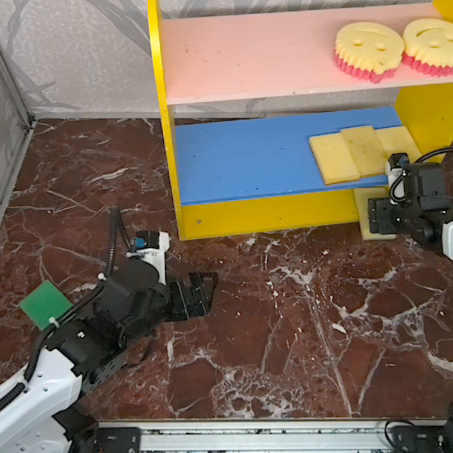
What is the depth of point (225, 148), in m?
0.98
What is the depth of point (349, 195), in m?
1.06
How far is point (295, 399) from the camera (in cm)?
80.7
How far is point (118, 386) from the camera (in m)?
0.82
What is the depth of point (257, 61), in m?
0.75
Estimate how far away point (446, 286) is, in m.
0.94
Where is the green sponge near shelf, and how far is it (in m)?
(359, 195), 1.030 m
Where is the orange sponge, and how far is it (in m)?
(332, 153), 0.952 m
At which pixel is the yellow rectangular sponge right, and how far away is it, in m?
(398, 141), 0.971 m
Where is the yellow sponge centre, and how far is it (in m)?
(367, 151), 0.950 m
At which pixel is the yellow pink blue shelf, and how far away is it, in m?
(243, 103), 1.267 m
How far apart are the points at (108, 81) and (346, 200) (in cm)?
65.6
